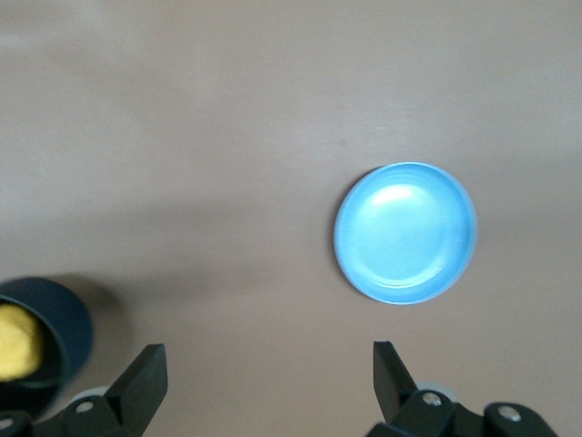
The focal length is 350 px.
[request] Sideways move to line up with the yellow potato, please. Answer in centimetres.
[reply] Left by 31.5 centimeters
[request] On which side, left or right, of the fingers is the plate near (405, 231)?
[reply] Right
[request] vertical offset, wrist-cam image, gripper line to the plate
Answer in centimetres.
[reply] Up by 0.5 centimeters
